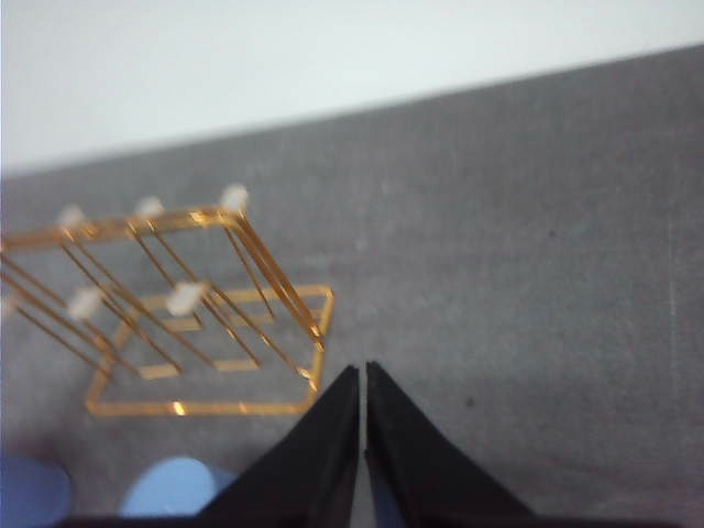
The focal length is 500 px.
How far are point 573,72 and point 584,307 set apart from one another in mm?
354

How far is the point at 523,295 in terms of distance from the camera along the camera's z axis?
0.421 m

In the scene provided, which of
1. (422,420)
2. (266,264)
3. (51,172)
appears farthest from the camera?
(51,172)

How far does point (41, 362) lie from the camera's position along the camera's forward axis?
0.532m

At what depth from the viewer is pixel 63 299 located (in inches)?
23.51

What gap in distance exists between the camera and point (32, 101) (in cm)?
78.8

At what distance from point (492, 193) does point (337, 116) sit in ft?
0.949

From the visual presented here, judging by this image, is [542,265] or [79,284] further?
[79,284]

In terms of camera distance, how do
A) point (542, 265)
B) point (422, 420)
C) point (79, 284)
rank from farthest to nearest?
1. point (79, 284)
2. point (542, 265)
3. point (422, 420)

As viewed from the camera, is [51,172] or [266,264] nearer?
[266,264]

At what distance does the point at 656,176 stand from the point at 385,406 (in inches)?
18.42

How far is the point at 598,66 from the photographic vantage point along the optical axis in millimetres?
605

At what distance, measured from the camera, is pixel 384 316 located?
1.468ft

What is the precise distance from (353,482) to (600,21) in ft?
2.074

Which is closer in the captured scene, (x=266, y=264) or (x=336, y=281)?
(x=266, y=264)

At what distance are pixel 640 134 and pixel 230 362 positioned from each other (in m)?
0.464

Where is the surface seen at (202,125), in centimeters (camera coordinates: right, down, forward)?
(-24.5, -21.1, 77.2)

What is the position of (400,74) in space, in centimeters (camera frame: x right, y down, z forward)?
(5.2, -24.8, 65.7)

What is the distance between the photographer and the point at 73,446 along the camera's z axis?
1.469 feet

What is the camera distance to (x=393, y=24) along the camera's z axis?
611mm

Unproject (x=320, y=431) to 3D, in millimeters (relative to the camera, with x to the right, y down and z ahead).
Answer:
(-7, 30, 88)

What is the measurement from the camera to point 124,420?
451 mm
